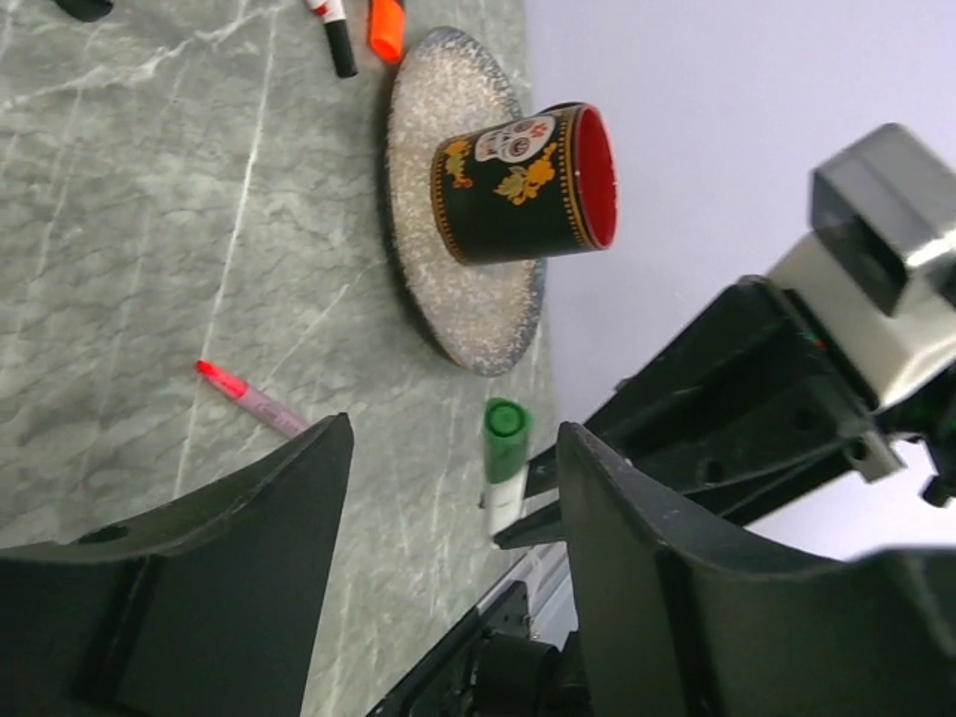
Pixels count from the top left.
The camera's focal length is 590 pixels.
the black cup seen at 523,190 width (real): 9.6 centimeters
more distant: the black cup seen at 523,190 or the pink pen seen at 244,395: The black cup
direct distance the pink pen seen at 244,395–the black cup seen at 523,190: 22.7 centimeters
